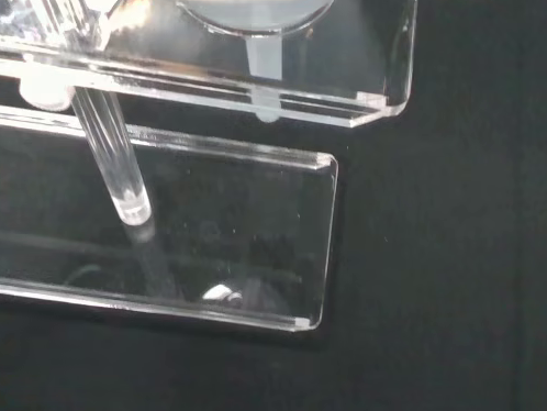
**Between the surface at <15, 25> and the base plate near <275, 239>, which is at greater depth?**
the base plate near <275, 239>

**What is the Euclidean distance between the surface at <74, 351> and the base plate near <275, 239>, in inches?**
It's about 4.3 inches.

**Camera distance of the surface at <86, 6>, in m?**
That's 0.171 meters.

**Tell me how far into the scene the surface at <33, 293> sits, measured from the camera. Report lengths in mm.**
Maybe 326 millimeters.

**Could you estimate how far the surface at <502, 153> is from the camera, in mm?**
Roughly 372 millimeters.

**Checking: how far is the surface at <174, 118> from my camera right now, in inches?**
Maybe 14.6 inches.

